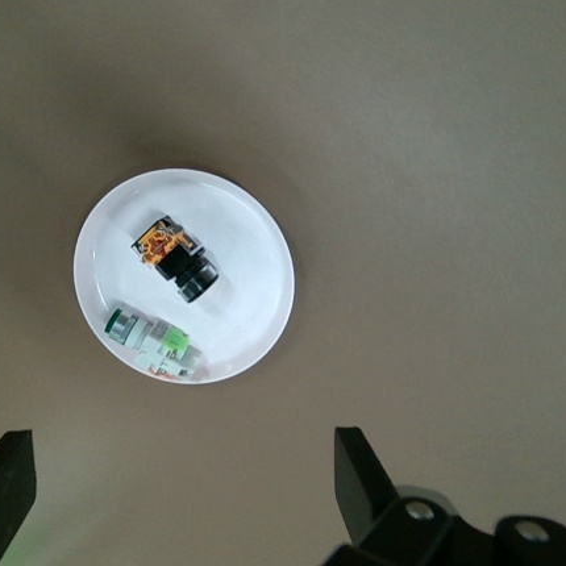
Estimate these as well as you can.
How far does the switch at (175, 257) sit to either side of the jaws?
left 0.8 in
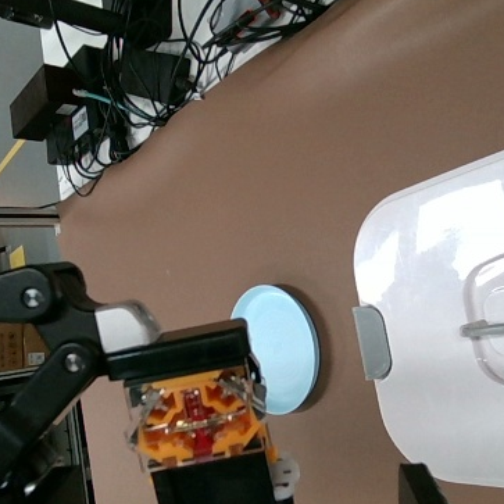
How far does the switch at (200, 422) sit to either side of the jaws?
left 0.7 in
